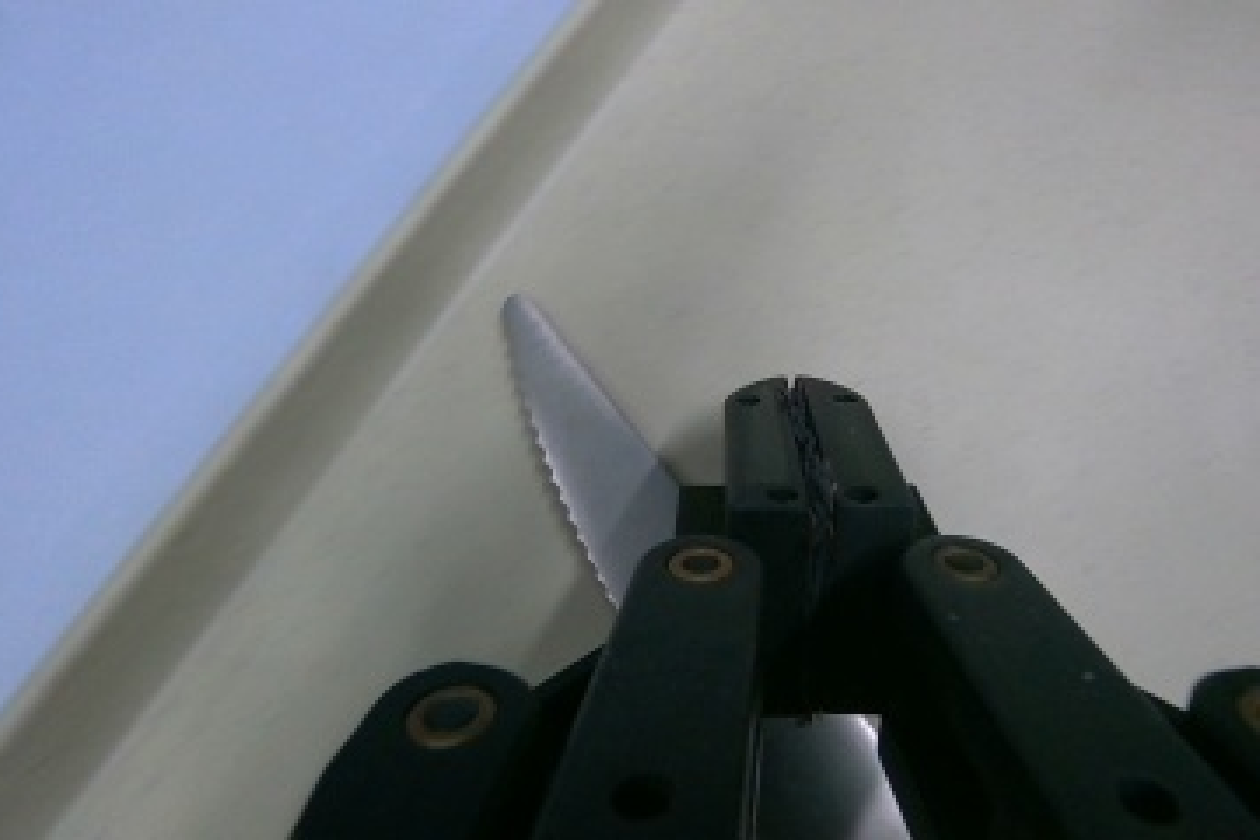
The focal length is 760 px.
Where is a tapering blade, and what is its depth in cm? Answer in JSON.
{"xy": [610, 481], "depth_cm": 10.8}
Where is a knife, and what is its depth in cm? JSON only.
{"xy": [824, 778], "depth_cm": 8.7}
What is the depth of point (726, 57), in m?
0.13
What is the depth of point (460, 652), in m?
0.10
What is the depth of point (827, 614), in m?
0.08
